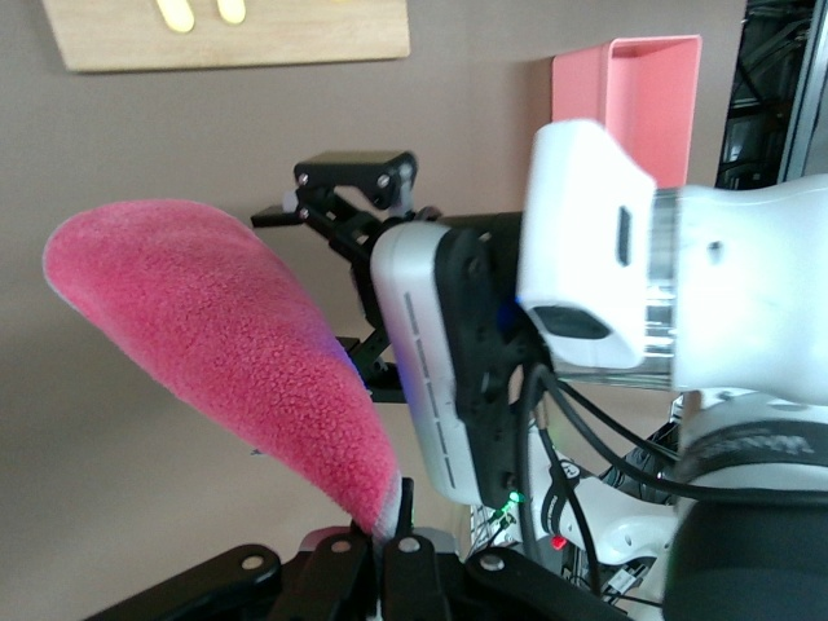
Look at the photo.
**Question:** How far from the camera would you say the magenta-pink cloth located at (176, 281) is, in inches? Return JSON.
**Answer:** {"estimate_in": 5.9}

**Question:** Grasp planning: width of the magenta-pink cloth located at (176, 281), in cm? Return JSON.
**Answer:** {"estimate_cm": 4.9}

